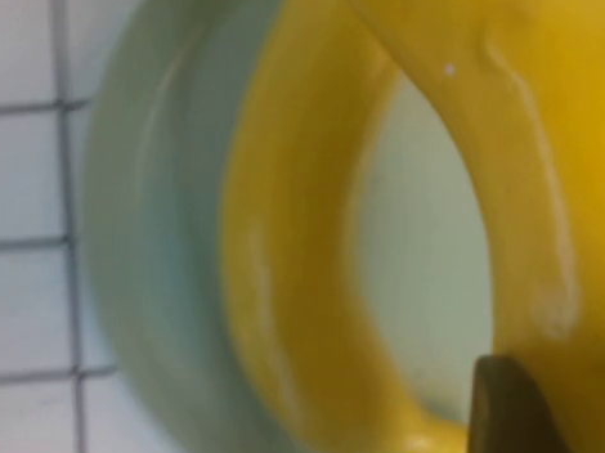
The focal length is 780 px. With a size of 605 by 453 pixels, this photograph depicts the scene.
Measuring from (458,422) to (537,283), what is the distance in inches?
5.00

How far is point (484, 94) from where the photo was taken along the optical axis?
0.353 feet

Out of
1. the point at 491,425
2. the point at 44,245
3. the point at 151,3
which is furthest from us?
the point at 44,245

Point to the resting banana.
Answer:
(292, 268)

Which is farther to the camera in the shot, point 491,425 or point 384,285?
point 384,285

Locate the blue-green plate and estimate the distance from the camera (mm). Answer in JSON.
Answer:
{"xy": [138, 268], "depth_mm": 233}

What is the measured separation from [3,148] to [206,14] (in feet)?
0.249

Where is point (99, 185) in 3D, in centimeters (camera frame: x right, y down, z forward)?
(-5.7, -1.1, 22.5)

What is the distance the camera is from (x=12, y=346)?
0.243 metres

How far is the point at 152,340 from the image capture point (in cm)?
23.2

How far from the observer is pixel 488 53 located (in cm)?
10.5

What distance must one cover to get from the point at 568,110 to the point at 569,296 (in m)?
0.024

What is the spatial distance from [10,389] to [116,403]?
33 millimetres

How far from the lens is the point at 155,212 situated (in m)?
0.234

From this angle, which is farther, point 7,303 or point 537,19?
point 7,303

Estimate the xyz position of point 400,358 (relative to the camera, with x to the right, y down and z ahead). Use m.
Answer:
(0.029, 0.039, 0.227)

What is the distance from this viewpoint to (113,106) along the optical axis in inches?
8.77

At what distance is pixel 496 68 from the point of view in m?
0.105

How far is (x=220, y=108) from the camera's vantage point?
0.232 m
